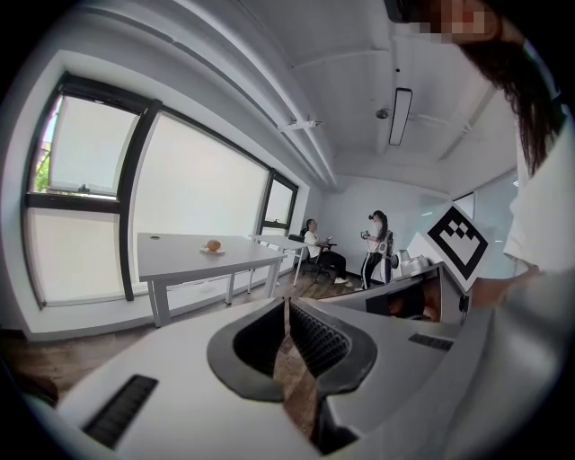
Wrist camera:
The spot at pixel (291, 109) has a depth from the camera of 3.0 feet.
The 3D distance between the spot at pixel (182, 240) and the spot at pixel (280, 190) comes to 6.0 feet.
The spot at pixel (375, 272) appears at a camera distance of 8.4 feet.
The depth offset of the spot at pixel (365, 147) relative to the spot at pixel (182, 240) is 6.0 feet.
The spot at pixel (280, 190) sits 7.6 feet from the camera.
From the viewpoint of this photo, the spot at pixel (270, 128) is 4.3 feet away.
From the viewpoint of this photo, the spot at pixel (234, 153) is 4.6 feet away.
